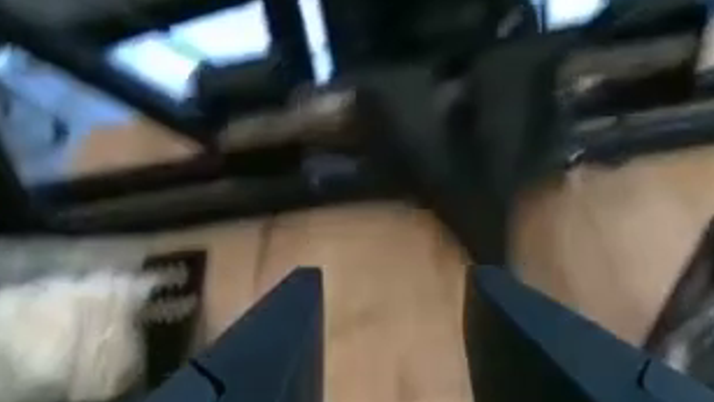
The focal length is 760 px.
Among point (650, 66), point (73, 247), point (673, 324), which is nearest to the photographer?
point (650, 66)

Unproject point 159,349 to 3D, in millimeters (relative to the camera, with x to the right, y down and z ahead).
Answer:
(-120, 90, 460)

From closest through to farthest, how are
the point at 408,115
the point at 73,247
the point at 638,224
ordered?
the point at 408,115, the point at 73,247, the point at 638,224

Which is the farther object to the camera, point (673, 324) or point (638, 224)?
point (638, 224)

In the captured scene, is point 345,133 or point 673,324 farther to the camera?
point 673,324

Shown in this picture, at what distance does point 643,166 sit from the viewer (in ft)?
1.771

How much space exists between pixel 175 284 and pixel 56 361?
0.285ft

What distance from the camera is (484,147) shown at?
0.794 feet

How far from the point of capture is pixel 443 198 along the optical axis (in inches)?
9.38

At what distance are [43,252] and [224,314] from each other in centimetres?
11.9

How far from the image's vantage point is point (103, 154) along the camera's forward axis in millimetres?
657

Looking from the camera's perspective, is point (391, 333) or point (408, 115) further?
point (391, 333)

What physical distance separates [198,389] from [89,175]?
1.934ft

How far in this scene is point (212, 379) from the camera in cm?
7.1

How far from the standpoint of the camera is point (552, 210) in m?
0.518

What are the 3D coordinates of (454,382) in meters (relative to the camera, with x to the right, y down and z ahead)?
(0.053, 0.099, 0.421)

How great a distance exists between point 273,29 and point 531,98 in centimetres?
66.7

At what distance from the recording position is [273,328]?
0.273 feet

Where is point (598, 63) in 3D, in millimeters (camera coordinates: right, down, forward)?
(85, -48, 266)

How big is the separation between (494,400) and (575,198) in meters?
0.450

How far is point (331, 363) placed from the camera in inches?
17.50

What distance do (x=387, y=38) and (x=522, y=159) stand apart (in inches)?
2.46

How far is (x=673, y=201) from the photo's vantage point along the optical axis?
1.662 feet
